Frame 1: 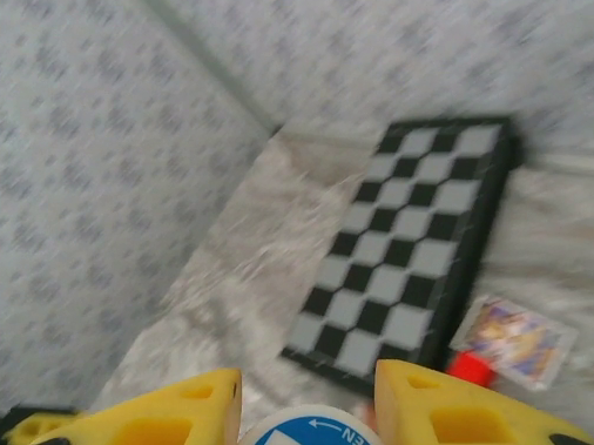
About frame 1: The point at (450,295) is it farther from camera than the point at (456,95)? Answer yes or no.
No
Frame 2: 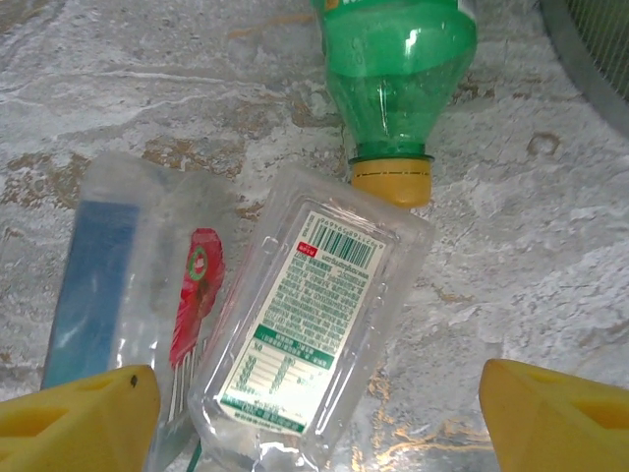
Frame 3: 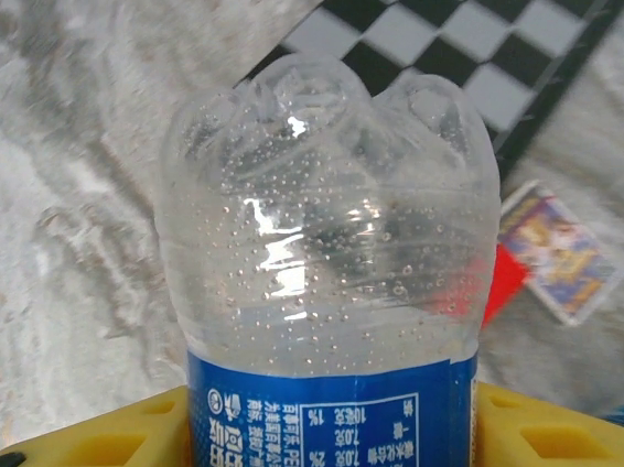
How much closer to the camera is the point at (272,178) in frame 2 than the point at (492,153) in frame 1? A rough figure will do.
34 centimeters
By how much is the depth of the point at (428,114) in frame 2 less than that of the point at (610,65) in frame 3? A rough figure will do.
22 centimeters
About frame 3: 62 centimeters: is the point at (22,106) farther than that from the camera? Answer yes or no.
No
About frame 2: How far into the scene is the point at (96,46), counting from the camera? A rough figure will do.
18 centimeters
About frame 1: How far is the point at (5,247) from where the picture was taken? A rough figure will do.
69 centimeters
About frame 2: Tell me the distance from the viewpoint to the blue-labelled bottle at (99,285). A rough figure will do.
13 centimeters
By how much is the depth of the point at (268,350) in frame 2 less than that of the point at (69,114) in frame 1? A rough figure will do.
58 centimeters
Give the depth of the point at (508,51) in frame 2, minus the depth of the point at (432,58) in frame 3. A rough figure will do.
-13 centimeters
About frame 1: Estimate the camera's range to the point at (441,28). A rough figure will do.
47 centimeters
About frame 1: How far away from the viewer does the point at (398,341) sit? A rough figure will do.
46 centimeters
